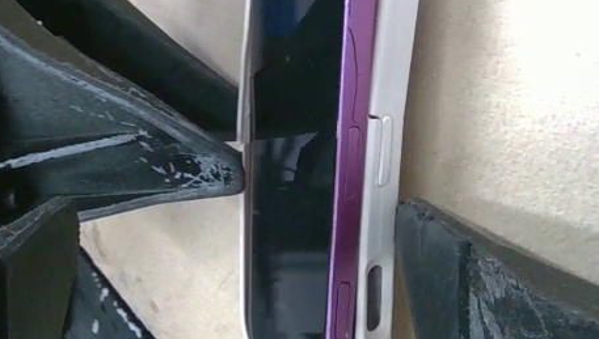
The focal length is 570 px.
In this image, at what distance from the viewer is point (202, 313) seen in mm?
265

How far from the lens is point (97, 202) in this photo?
0.17 m

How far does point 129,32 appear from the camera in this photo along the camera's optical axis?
0.19 m

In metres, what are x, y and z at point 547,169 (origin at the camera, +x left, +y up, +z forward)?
(-0.059, 0.000, 0.142)

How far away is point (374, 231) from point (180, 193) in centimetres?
6.2

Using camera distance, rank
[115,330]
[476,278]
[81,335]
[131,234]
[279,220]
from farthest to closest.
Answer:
[81,335] > [115,330] > [131,234] > [279,220] > [476,278]

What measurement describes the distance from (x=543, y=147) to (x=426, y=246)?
40 mm

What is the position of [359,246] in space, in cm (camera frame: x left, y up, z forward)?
(-1.5, -2.0, 14.8)

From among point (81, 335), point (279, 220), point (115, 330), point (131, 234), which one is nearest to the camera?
point (279, 220)

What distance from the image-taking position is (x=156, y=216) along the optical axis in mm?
287

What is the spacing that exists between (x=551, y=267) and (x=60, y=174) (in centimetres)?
13.6

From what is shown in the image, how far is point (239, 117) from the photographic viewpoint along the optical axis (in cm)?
18.5

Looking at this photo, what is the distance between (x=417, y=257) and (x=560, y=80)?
53 millimetres

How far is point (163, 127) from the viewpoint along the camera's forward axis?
162 millimetres

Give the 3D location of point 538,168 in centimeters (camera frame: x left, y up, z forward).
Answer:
(-5.7, 0.0, 14.3)

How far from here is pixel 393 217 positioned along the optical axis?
0.15 metres

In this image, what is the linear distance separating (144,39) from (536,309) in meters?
0.16

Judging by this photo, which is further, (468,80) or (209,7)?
(209,7)

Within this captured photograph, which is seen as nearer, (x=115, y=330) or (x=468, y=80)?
(x=468, y=80)

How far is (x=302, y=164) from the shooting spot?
150 mm

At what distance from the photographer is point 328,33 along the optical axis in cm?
13.6

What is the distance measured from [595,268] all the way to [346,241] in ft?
0.19
